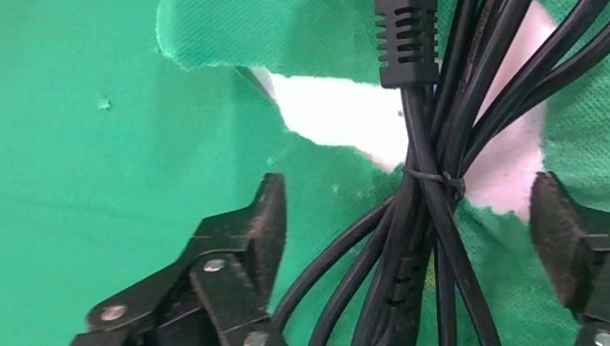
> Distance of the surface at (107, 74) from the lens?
about 9.6 inches
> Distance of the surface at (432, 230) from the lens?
about 6.1 inches
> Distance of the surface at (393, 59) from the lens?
about 5.5 inches
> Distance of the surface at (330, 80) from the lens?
about 7.5 inches
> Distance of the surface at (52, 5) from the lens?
about 9.9 inches
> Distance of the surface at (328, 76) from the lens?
about 7.5 inches
